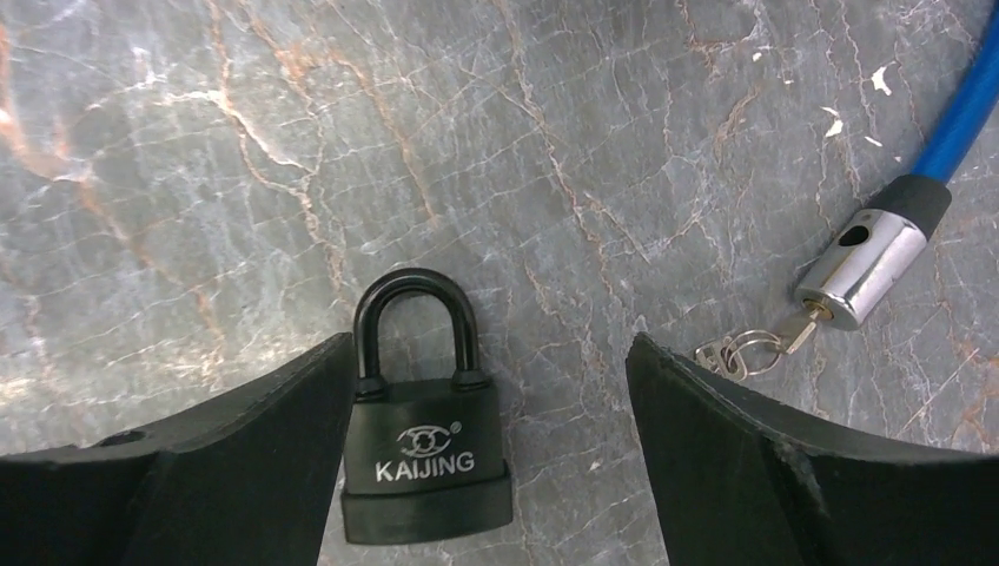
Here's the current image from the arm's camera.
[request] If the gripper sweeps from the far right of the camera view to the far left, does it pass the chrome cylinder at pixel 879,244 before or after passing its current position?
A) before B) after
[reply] A
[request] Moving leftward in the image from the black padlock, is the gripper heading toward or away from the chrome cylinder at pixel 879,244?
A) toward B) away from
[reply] B
